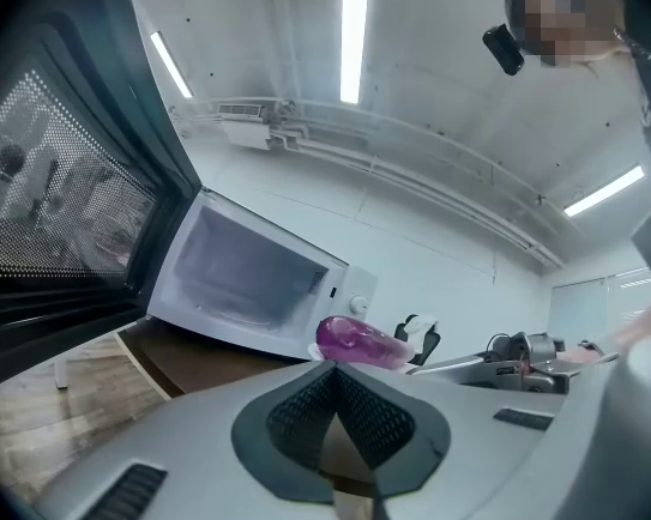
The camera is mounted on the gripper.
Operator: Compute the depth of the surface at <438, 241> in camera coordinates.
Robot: 238.1 cm.
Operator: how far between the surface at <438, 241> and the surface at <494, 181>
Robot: The distance is about 136.3 cm.
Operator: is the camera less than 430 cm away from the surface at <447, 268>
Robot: yes
